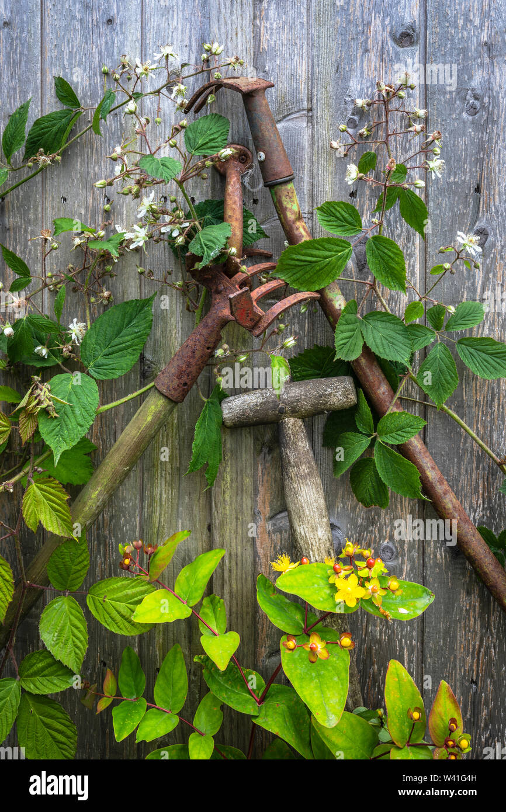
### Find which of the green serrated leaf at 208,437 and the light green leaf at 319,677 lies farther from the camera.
the green serrated leaf

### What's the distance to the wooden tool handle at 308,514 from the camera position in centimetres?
55.6 centimeters

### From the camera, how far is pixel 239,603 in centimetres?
62.0 centimeters

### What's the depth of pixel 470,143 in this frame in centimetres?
61.3 centimeters

